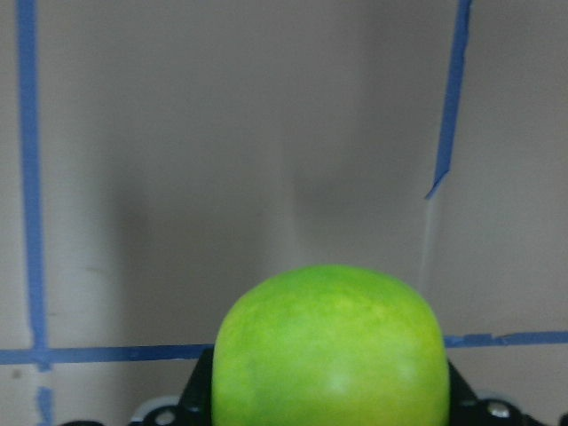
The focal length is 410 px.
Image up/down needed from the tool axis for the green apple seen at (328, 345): Up
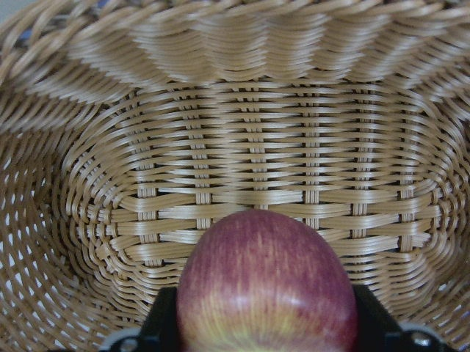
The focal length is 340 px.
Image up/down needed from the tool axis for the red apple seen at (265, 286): Up
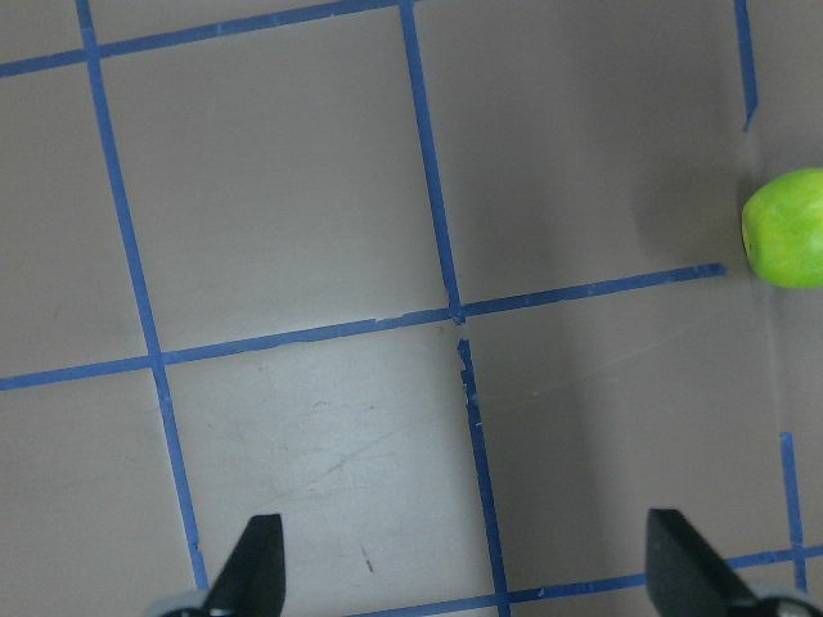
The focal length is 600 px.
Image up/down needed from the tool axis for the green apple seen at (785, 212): Up
